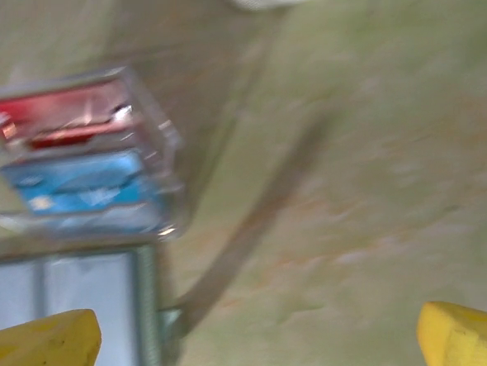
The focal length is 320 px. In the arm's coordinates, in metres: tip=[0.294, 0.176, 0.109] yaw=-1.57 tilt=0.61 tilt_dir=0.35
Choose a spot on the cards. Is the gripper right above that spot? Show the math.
Cards: at (82, 178)
Going straight down, the gripper lands at: (296, 279)
Error right in the picture ≈ -0.112 m
Error up in the picture ≈ 0.059 m
Picture right, in the arm's axes = (cos(yaw), sin(yaw)) = (cos(-1.57), sin(-1.57)) = (0.001, -1.000)
Picture up, in the arm's axes = (-sin(yaw), cos(yaw)) = (1.000, 0.001)
Move = error right × picture right + error up × picture up = -0.112 × (0.001, -1.000) + 0.059 × (1.000, 0.001) = (0.059, 0.112) m
New position = tip + move = (0.294, 0.176) + (0.059, 0.112) = (0.353, 0.288) m
Length of the move = √(0.059² + 0.112²) = 0.127 m
Lined up (within 0.02 m)? 0.127 ≥ 0.02, so no
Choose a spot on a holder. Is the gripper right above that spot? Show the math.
Holder: at (109, 299)
Going straight down, the gripper lands at: (296, 279)
Error right in the picture ≈ -0.118 m
Error up in the picture ≈ -0.013 m
Picture right, in the arm's axes = (cos(yaw), sin(yaw)) = (cos(-1.57), sin(-1.57)) = (0.001, -1.000)
Picture up, in the arm's axes = (-sin(yaw), cos(yaw)) = (1.000, 0.001)
Move = error right × picture right + error up × picture up = -0.118 × (0.001, -1.000) + (-0.013) × (1.000, 0.001) = (-0.013, 0.118) m
New position = tip + move = (0.294, 0.176) + (-0.013, 0.118) = (0.281, 0.294) m
Length of the move = √((-0.013)² + 0.118²) = 0.119 m
Lined up (within 0.02 m)? 0.119 ≥ 0.02, so no
